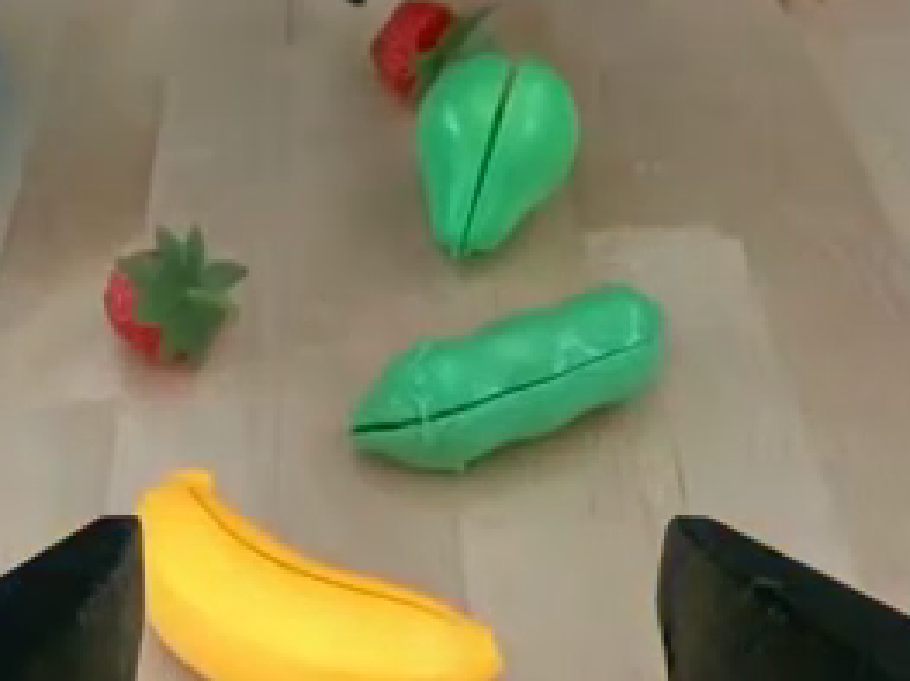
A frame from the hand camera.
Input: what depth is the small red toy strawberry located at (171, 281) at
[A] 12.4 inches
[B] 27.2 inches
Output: [A] 12.4 inches
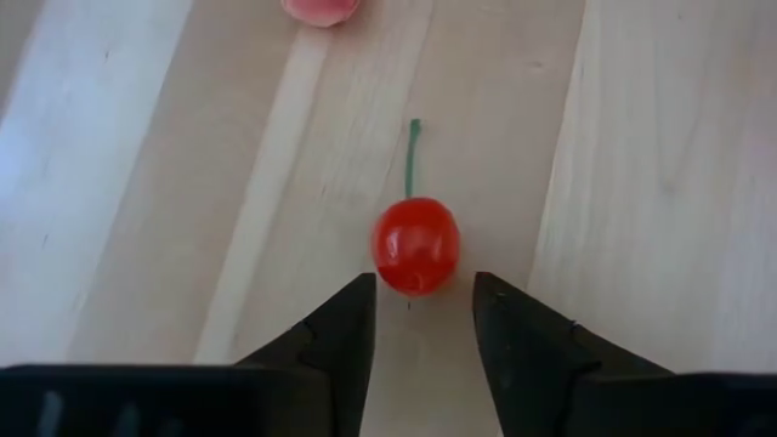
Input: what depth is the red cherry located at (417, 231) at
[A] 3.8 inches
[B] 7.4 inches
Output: [A] 3.8 inches
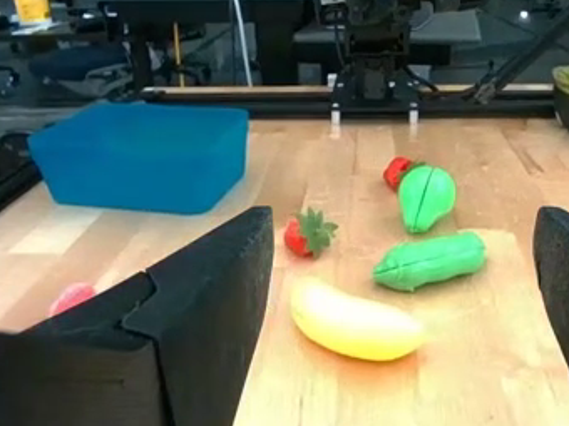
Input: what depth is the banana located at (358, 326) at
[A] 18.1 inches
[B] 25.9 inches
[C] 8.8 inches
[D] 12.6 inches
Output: [D] 12.6 inches
